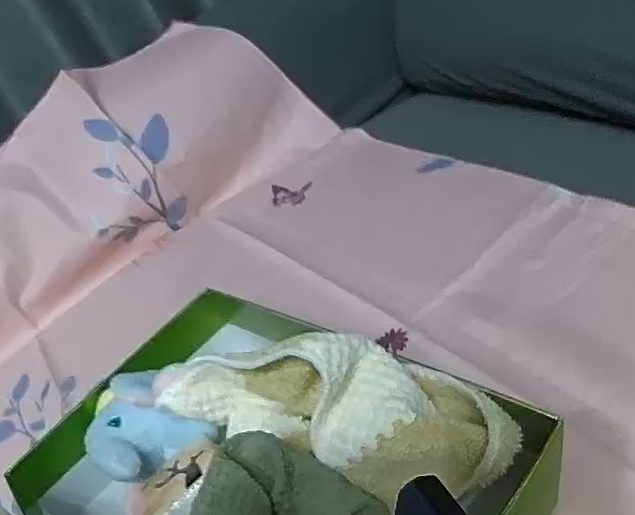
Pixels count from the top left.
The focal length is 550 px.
### how far is it the surface at (240, 234) to the surface at (484, 84)
Report lengths in cm. Tell me briefly.
approx 37.2 cm

### Estimate depth: the surface at (484, 84). Report lengths in cm. Tell me briefly.
About 66.3 cm from the camera.

### How far is the surface at (240, 234) from me, looking through this camera? Report lengths in cm. Tell me briefly.
Looks like 58.4 cm.

